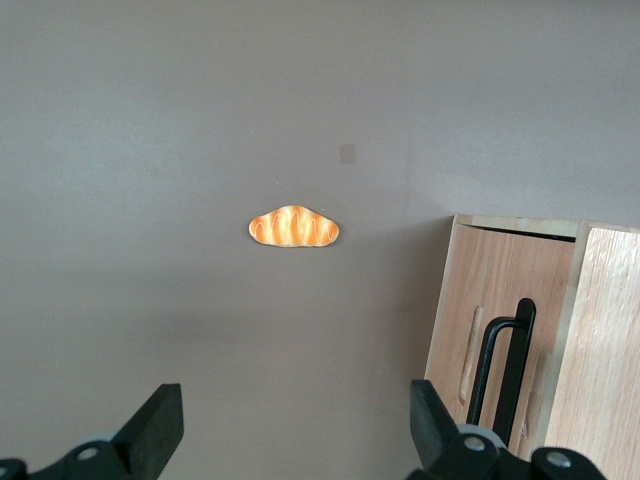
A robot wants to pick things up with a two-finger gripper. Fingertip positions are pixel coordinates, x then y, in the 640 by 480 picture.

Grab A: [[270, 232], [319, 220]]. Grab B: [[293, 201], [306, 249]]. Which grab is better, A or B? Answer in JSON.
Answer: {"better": "B", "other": "too_narrow"}

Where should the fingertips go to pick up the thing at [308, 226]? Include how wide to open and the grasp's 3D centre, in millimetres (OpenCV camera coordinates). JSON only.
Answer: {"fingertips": [[294, 200], [295, 251]], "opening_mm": 80, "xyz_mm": [-44, -30, 603]}

